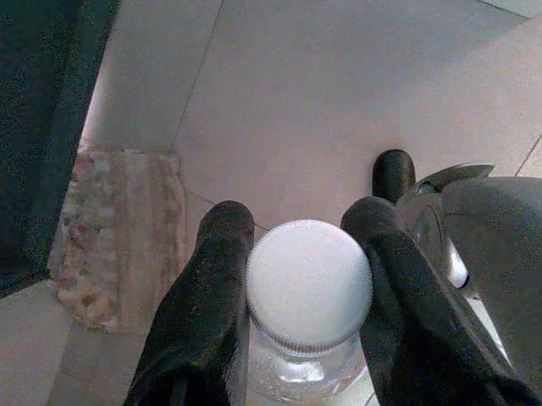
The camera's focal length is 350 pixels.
d(the point at x=203, y=299, the point at x=314, y=306) (meters) ... 0.022
white cap position in the image ... x=309, y=283
